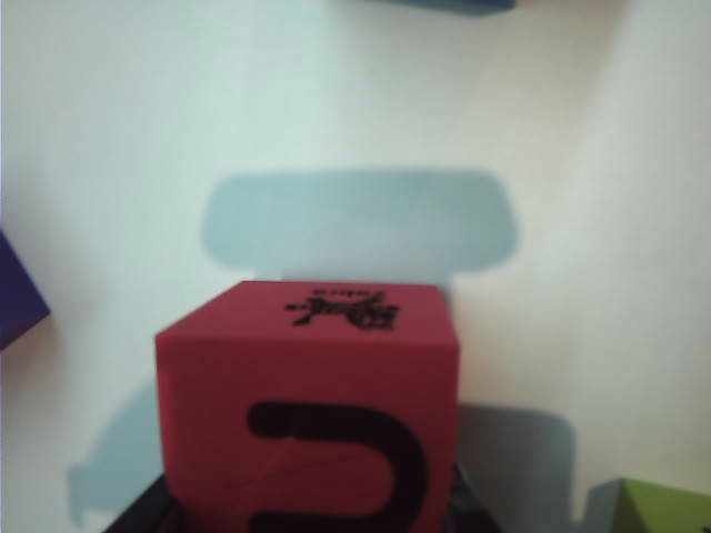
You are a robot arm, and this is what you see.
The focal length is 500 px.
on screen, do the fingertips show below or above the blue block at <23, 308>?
below
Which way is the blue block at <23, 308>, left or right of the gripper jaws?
left
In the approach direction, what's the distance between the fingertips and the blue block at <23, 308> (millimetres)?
63 millimetres
